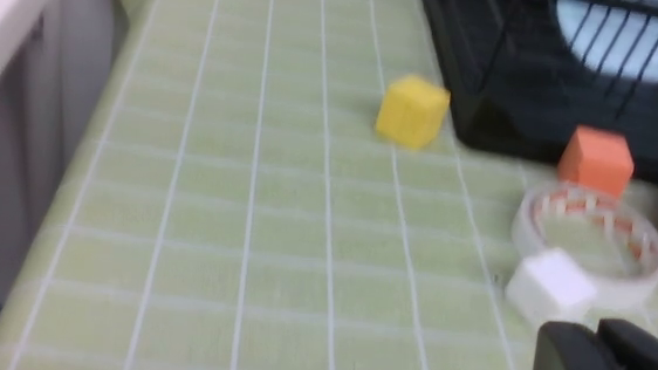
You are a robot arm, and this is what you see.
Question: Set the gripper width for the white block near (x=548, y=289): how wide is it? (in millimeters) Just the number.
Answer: 46

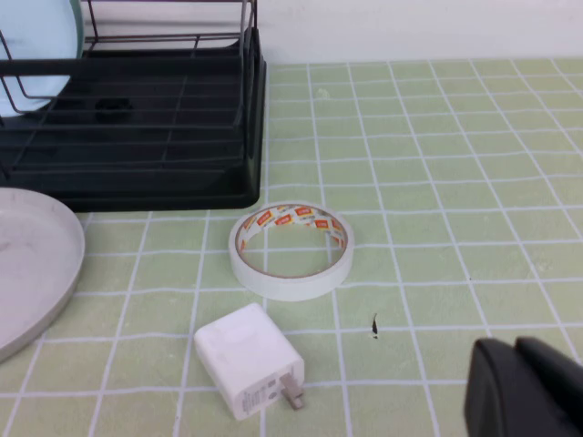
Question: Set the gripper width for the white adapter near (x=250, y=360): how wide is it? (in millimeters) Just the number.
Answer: 51

